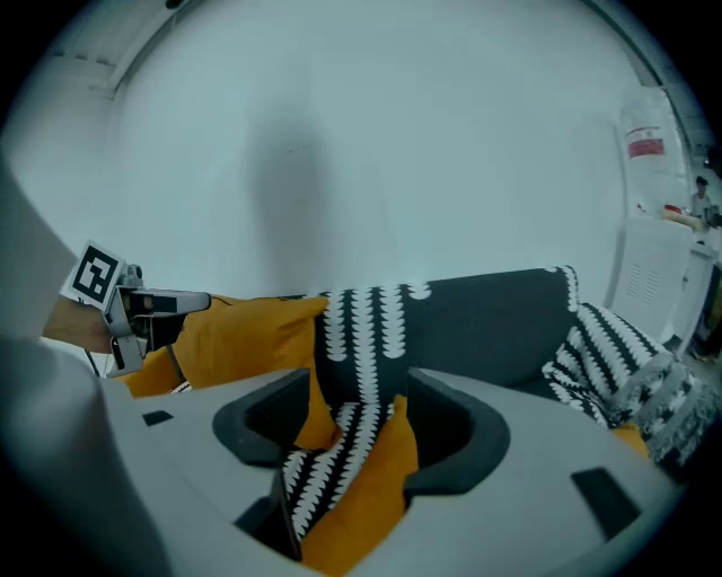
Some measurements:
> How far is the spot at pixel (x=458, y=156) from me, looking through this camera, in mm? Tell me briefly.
298 millimetres.
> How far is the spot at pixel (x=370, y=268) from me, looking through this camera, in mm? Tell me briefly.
406 millimetres.
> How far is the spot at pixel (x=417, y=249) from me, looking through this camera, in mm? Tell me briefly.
380 millimetres.
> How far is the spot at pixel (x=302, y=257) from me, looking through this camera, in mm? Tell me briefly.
412 millimetres.
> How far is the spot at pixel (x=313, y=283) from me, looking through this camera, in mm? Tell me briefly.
432 millimetres.
